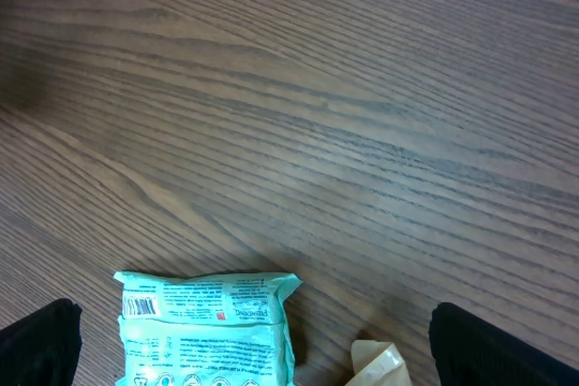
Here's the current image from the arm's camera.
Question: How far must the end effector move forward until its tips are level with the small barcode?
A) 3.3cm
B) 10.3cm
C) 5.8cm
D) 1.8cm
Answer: B) 10.3cm

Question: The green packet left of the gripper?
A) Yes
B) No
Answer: A) Yes

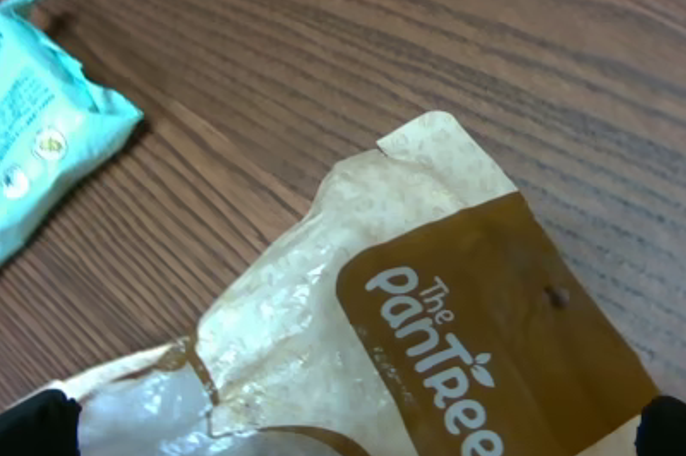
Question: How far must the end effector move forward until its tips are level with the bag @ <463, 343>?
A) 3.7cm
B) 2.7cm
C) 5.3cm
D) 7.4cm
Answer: A) 3.7cm

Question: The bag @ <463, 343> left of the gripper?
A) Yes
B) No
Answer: B) No

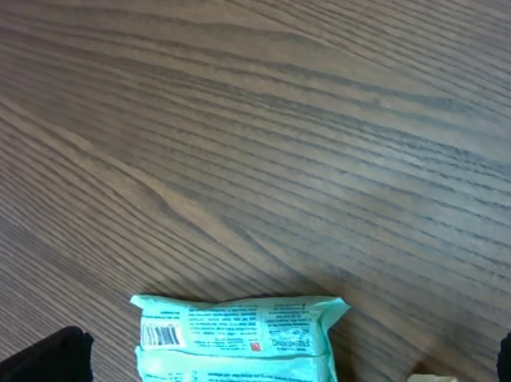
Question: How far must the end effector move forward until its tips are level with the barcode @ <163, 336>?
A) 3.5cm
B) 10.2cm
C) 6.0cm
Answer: B) 10.2cm

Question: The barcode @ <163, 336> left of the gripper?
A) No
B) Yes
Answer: B) Yes

